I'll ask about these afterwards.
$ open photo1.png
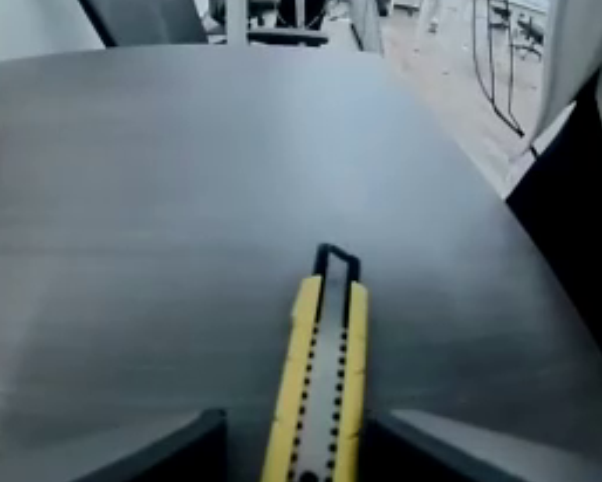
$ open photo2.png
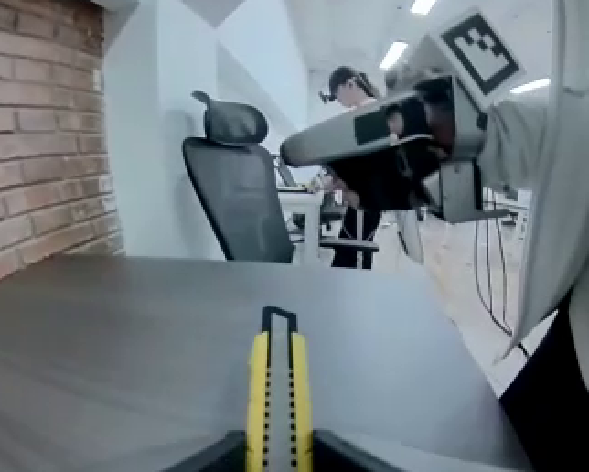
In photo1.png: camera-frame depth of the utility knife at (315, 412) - 0.100 meters.
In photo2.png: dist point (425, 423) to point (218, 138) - 0.821 meters.
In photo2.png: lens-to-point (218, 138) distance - 0.791 meters.
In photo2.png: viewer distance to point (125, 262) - 0.493 meters.
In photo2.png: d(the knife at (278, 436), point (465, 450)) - 0.163 meters.
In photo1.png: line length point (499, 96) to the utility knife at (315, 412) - 3.373 meters.
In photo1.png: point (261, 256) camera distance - 0.165 meters.
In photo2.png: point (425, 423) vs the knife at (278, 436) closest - The knife at (278, 436).
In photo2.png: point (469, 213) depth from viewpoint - 0.206 meters.
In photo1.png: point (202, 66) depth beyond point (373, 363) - 0.213 meters.
